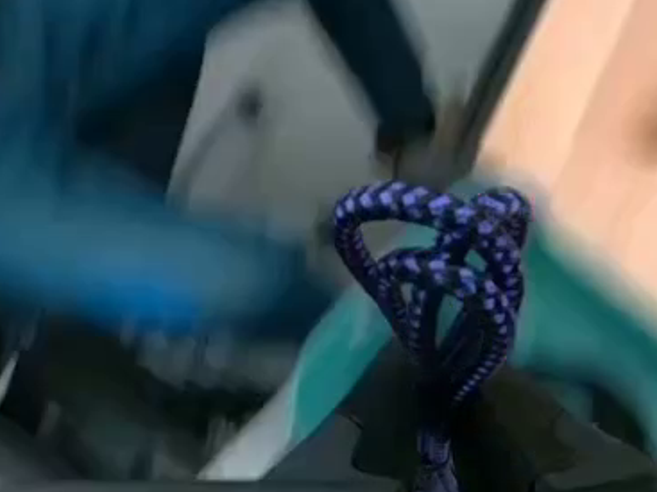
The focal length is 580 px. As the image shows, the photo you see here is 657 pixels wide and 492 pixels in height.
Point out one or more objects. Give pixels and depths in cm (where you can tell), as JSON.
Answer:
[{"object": "teal tray", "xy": [632, 365], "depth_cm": 26.2}, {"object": "blue-purple cable", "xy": [439, 281]}]

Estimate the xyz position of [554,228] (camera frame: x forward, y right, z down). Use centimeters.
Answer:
(29.6, 11.8, -0.9)

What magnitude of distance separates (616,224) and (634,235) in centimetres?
1.0

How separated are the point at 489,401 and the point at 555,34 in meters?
0.31

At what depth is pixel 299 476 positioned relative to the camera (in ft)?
0.19

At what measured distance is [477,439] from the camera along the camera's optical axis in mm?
74

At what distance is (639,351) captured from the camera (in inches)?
10.36

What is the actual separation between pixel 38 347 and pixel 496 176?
0.31 metres

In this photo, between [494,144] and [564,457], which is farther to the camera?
[494,144]

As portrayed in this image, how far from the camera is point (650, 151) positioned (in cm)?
28.9

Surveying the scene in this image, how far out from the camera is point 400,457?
63 millimetres

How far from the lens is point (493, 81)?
1.091ft

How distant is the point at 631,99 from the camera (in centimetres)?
30.0

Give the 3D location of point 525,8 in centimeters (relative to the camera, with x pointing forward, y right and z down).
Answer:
(33.8, 11.7, -14.1)

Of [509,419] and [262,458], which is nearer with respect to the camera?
[509,419]

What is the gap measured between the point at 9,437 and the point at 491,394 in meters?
0.36

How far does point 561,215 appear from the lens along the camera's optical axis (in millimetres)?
296

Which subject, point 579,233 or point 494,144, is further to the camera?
point 494,144
